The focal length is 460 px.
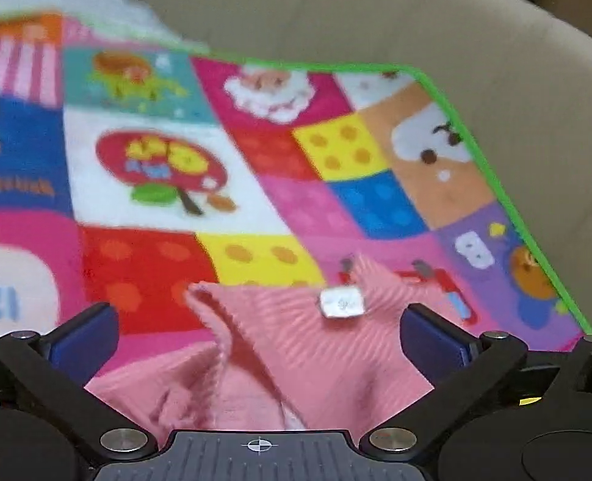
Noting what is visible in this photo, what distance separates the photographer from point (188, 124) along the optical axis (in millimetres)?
504

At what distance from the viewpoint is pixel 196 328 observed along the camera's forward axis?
10.76 inches

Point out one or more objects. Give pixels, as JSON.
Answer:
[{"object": "pink ribbed garment", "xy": [287, 343]}]

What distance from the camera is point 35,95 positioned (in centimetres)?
40.3

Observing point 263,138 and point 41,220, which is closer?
point 41,220

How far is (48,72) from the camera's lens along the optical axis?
463 mm

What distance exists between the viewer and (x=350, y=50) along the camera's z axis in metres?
0.64

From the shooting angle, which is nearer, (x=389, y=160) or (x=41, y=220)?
(x=41, y=220)

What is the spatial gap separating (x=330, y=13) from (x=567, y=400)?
2.306 feet

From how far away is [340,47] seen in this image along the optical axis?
2.129 feet

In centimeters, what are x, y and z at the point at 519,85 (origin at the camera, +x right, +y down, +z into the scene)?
(28.4, -18.6, 50.0)

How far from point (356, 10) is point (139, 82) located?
0.34 m

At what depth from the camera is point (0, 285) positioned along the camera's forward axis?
210 millimetres

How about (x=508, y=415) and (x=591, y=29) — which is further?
(x=591, y=29)

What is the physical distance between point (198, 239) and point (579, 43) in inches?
19.93

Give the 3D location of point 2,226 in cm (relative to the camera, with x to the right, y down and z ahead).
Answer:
(-18.6, -0.5, 24.8)

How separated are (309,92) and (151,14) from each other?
0.56 m

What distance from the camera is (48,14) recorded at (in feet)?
1.91
